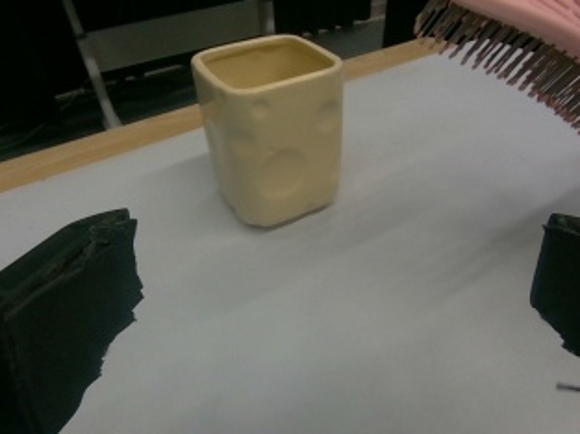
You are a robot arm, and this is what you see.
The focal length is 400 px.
1. Taking x as the pixel column, increasing rightward, which object would argmax over x return: the cup at [280, 141] or the pink plastic hairbrush at [532, 34]?
The pink plastic hairbrush
2. In a mirrored copy of this image, which would be further right, the pink plastic hairbrush at [532, 34] or the cup at [280, 141]?
The cup
3. Assuming the cup at [280, 141] and the pink plastic hairbrush at [532, 34] were identical in real size, which would cover more pixels, the cup at [280, 141] or the pink plastic hairbrush at [532, 34]?
The pink plastic hairbrush
